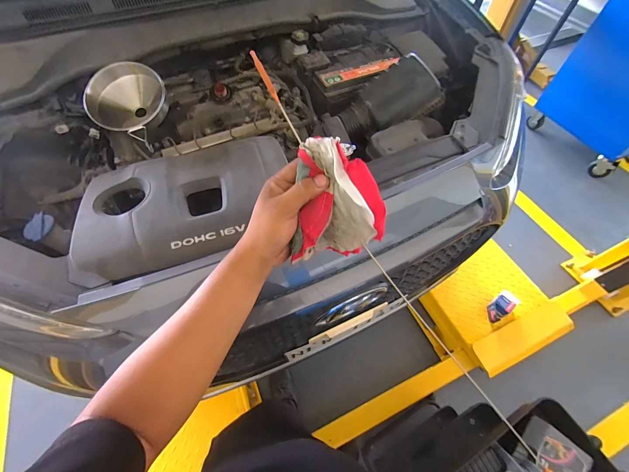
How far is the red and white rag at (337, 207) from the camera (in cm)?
33.8
